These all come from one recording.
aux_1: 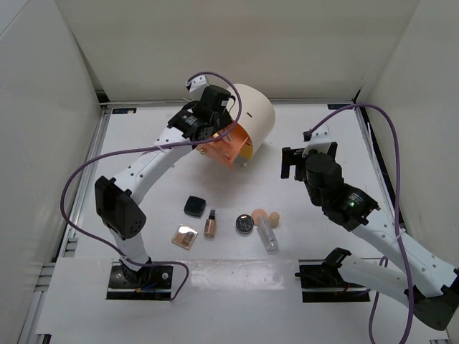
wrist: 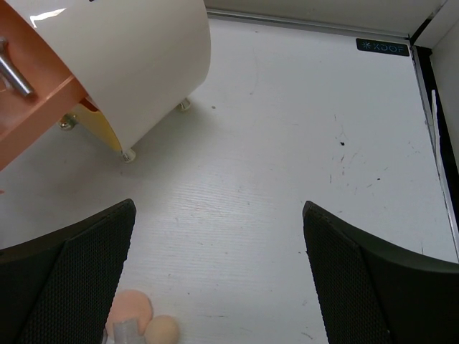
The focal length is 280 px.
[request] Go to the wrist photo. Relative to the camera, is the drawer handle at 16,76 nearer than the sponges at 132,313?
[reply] Yes
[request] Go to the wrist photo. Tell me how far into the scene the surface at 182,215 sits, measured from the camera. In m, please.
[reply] Approx. 0.412 metres
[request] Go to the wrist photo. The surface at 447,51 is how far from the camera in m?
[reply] Approx. 0.581 metres
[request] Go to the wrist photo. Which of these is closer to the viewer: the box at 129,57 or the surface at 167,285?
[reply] The box at 129,57
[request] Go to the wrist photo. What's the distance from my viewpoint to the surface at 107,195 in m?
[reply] Approx. 0.416 metres
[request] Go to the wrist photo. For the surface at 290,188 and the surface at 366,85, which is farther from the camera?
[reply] The surface at 366,85
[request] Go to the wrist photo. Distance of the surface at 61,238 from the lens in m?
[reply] Approx. 0.092 metres
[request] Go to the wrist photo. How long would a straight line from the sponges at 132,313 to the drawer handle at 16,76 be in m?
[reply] Approx. 0.292 metres
